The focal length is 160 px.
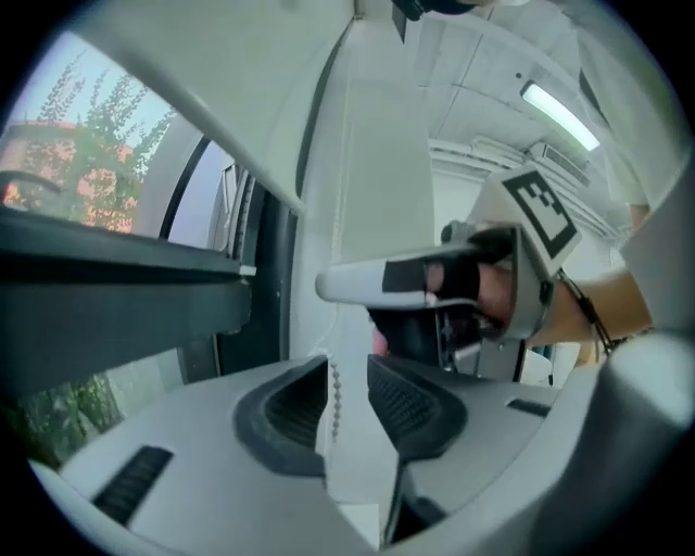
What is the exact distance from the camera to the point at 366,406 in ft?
0.82

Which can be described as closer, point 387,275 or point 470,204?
point 387,275

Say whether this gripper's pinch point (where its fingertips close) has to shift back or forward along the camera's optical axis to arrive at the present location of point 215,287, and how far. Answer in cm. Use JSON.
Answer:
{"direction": "forward", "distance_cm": 4.7}

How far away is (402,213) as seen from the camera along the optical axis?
0.25 m

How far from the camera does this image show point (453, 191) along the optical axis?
182.2cm

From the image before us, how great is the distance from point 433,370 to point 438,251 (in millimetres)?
63

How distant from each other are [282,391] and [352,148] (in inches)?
13.86

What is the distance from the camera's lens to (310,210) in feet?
0.87

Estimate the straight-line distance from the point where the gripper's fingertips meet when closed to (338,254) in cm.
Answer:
17.3

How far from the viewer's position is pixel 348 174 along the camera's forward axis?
10.19 inches

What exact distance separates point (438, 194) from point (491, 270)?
7.662ft

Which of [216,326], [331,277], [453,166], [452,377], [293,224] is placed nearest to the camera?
[452,377]

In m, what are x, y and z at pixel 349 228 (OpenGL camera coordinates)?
(0.001, 0.076, -0.257)

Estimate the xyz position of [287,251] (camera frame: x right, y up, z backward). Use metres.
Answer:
(-0.093, 0.037, -0.239)

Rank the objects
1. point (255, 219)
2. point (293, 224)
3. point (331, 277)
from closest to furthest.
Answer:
1. point (331, 277)
2. point (255, 219)
3. point (293, 224)

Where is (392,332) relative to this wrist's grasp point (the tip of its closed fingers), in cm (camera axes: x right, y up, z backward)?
(3.1, 0.3, -2.7)

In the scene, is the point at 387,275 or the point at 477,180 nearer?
the point at 387,275

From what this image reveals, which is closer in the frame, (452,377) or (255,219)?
(452,377)

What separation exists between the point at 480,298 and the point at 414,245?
0.584 ft

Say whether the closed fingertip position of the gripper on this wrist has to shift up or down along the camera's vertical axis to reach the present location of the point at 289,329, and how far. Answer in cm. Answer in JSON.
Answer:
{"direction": "down", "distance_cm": 3.6}

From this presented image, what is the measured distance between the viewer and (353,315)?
9.94 inches

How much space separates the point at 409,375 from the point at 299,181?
0.984 ft

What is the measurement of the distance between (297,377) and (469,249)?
113mm

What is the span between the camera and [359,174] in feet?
0.84

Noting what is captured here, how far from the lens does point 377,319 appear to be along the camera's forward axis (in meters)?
0.14

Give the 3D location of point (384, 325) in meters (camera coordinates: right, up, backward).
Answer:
(0.032, -0.043, -0.136)

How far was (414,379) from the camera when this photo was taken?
0.220 ft
